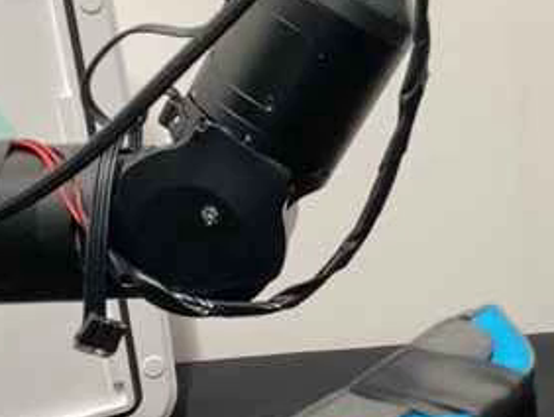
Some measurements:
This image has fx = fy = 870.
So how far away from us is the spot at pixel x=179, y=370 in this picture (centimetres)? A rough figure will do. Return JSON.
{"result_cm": 76}
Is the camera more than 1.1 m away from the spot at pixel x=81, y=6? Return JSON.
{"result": false}
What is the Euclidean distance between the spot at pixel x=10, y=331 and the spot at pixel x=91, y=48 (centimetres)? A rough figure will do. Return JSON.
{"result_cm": 20}
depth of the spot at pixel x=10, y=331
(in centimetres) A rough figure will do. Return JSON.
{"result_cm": 62}
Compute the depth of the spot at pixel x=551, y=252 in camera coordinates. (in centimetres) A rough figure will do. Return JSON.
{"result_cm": 73}
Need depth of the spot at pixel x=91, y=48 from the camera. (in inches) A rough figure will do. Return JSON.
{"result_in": 24}
